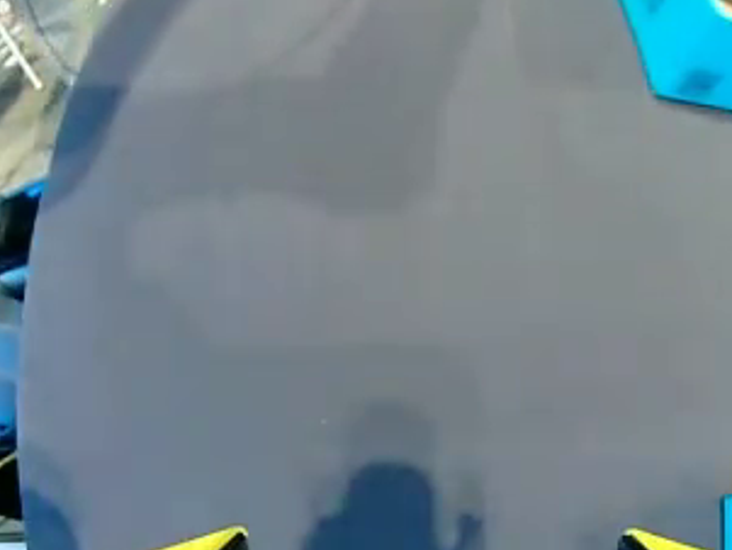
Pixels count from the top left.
What distance is the point at 224,268 from the camera at in mm? Just the number. 423
Is the gap between the camera and the point at 526,79 smaller than 770 mm? yes
The point at 193,137 is how far from the camera in mm? Just the number. 468
Answer this for the image: the point at 98,108 closer to the camera than the point at 723,478? no
Report the depth value at the point at 373,368. Give it in mm. Just the number. 390
How far away does the point at 96,380 sit from the point where this was shot in mm? Just the number. 401
